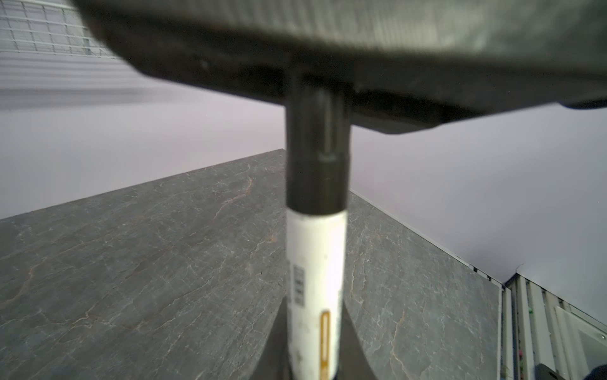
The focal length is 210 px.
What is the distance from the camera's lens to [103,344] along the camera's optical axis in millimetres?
254

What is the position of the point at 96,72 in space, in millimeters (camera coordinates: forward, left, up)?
(367, 363, 184)

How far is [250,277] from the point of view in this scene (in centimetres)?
35.9

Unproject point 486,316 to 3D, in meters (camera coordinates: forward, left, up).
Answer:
(0.395, -0.330, -0.223)

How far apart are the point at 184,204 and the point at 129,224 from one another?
3.78 inches

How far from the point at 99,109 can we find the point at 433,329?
0.685m

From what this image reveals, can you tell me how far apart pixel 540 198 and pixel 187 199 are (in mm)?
757

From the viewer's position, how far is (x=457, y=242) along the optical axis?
22.05 inches

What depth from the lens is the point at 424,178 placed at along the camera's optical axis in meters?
0.571

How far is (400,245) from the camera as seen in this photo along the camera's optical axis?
0.503m

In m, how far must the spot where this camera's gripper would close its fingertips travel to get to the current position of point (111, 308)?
0.339

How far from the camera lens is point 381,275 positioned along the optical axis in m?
0.421

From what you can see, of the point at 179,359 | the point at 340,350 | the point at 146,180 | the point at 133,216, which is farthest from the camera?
the point at 146,180

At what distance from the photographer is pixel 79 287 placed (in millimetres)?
296

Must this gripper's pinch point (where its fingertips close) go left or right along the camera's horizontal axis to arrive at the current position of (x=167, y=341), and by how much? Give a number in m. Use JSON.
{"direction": "left", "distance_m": 0.176}

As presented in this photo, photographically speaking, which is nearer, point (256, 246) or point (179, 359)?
point (179, 359)

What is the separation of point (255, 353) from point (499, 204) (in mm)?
575

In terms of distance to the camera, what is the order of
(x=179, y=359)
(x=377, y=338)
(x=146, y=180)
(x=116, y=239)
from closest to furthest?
(x=179, y=359) → (x=377, y=338) → (x=116, y=239) → (x=146, y=180)

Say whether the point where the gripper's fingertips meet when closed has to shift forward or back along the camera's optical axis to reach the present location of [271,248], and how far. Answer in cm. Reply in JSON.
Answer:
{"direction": "forward", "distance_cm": 32.2}

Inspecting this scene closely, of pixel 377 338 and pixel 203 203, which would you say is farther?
pixel 203 203

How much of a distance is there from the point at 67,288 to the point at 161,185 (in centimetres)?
24.1

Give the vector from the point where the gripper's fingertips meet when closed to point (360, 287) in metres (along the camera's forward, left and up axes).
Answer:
(0.294, -0.097, -0.120)

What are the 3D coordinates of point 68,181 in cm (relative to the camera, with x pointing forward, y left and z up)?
(39.5, 44.3, 0.8)

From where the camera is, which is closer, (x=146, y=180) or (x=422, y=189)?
(x=146, y=180)

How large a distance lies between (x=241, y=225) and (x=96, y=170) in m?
0.297

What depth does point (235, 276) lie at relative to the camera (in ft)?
1.169

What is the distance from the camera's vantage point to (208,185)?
1.738 feet
